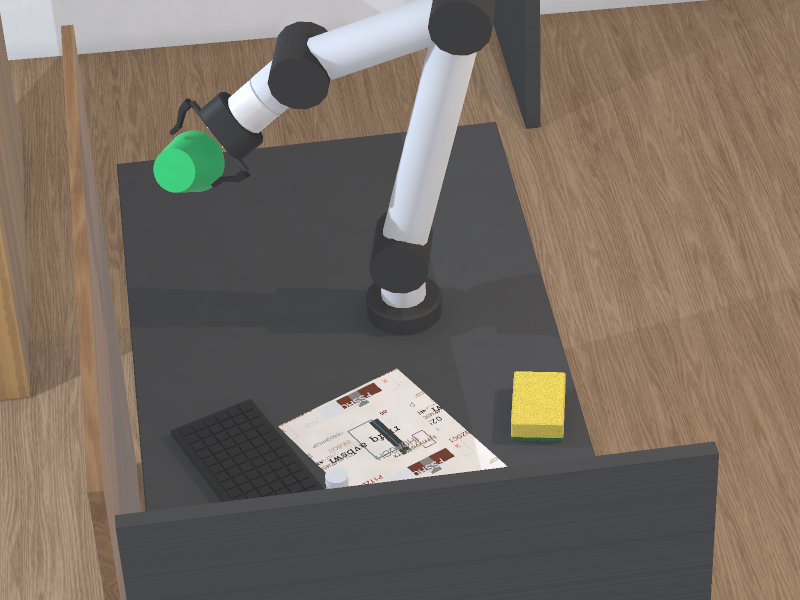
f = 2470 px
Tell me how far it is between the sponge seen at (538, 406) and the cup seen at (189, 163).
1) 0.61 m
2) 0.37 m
1)
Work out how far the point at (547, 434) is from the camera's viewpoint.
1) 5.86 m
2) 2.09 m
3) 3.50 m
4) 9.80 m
3)
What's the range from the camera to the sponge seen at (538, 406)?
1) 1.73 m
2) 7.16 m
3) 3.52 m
3)
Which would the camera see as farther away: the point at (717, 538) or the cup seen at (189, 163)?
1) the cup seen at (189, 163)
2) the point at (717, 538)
2)
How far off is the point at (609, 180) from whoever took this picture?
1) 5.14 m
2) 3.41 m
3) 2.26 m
1)
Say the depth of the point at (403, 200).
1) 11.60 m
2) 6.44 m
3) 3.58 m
3)
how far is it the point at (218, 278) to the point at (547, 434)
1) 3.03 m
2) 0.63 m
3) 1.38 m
2)
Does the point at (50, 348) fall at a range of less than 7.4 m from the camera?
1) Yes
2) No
1)
